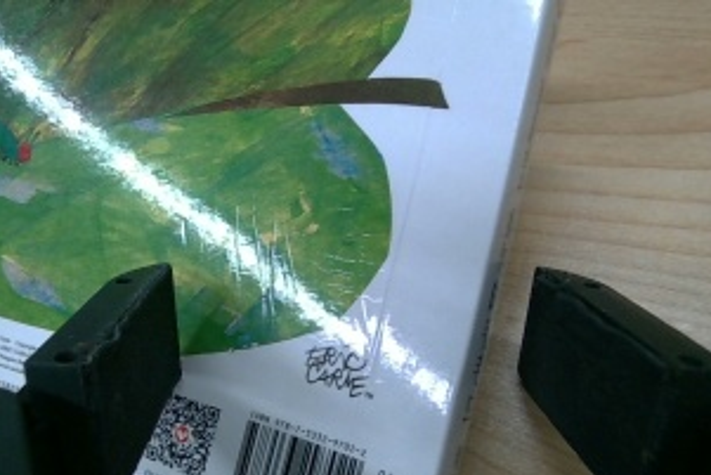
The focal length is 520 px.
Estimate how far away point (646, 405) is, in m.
0.063
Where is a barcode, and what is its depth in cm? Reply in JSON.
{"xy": [289, 469], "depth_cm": 8.5}
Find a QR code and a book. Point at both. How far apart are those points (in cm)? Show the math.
QR code: pixel (178, 447), depth ≈ 9.0 cm
Book: pixel (60, 142), depth ≈ 11.5 cm
Offset across the image ≈ 6.9 cm
Depth offset = 11.5 − 9.0 = 2.5 cm
Total distance = √(offset across the image² + depth offset²) = √(6.9² + 2.5²) = 7.3 cm
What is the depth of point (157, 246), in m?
0.097
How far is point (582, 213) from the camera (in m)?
0.121
